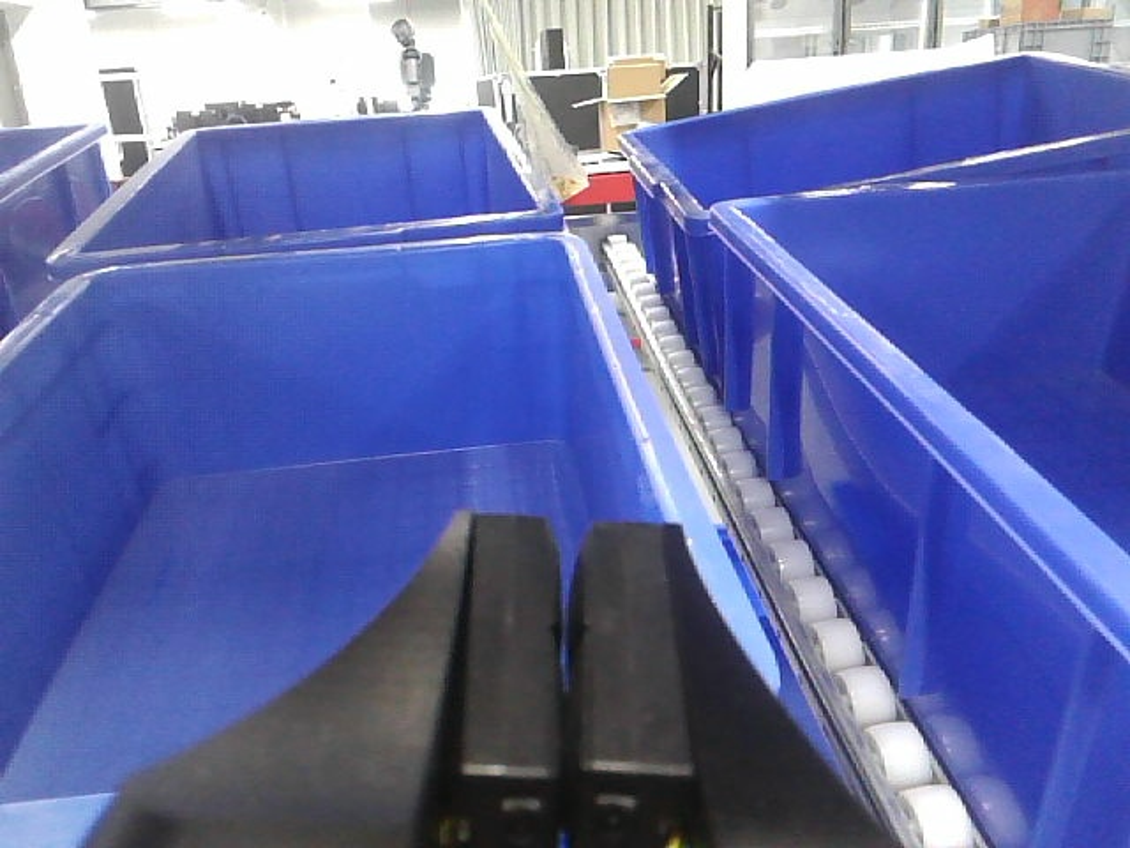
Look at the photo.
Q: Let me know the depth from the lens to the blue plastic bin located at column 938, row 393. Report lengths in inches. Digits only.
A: 14
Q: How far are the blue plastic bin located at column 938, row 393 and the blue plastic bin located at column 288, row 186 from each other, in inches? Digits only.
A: 34
